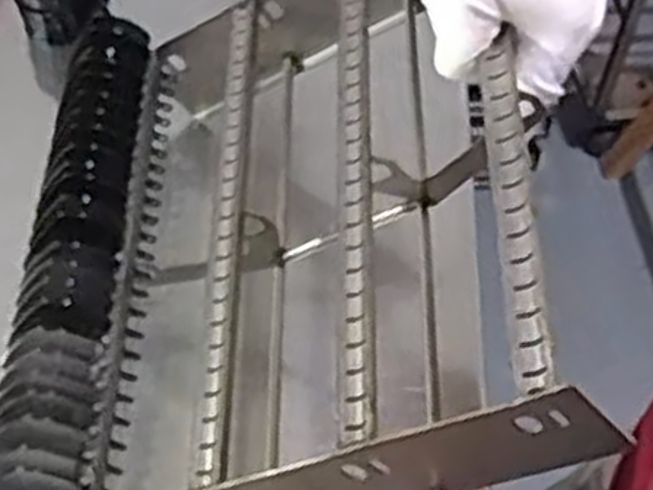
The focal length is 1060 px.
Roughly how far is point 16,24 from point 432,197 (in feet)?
1.257

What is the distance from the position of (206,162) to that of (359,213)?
26.1 cm

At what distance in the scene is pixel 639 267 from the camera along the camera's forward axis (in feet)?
5.531

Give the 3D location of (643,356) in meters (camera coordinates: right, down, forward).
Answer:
(0.483, 0.170, 1.597)

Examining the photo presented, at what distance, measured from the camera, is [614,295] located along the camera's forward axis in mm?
1667

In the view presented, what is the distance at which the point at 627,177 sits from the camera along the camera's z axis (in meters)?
1.804

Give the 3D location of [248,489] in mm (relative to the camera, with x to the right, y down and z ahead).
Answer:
(-31, 99, 428)

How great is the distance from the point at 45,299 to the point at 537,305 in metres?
0.244

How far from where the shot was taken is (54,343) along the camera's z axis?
475mm

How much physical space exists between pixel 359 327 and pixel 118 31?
28.3 cm

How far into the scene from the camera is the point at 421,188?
0.510 meters

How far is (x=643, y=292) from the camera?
166.4cm

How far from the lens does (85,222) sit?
526 mm

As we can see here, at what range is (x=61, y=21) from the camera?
0.714 meters

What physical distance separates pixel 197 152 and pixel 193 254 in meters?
0.071

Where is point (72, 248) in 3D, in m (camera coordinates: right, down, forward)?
(-0.122, 0.002, 0.511)

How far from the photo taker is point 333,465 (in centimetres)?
40.3
